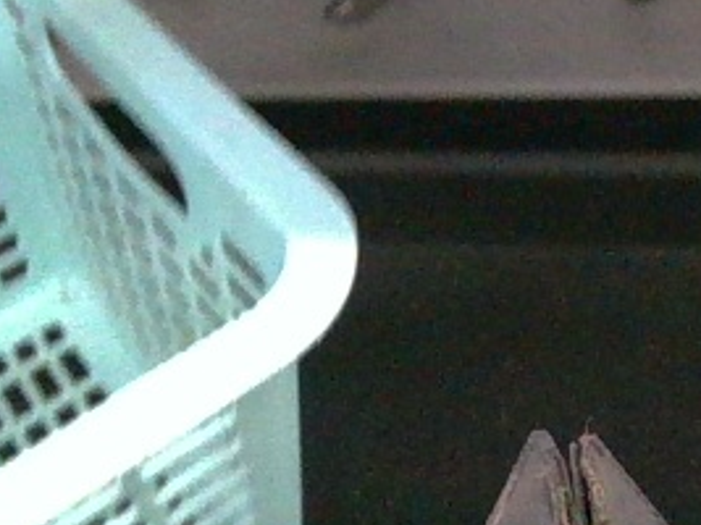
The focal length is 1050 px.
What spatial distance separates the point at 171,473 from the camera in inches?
10.52

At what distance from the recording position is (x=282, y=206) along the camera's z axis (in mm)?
262

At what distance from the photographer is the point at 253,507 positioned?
0.993ft

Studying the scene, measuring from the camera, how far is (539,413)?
659 mm

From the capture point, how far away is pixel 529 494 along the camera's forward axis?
0.09 meters

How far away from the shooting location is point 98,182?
395 millimetres

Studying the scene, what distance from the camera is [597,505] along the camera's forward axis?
0.08 m

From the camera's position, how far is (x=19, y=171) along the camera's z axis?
465mm

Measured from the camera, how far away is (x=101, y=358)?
1.629 ft
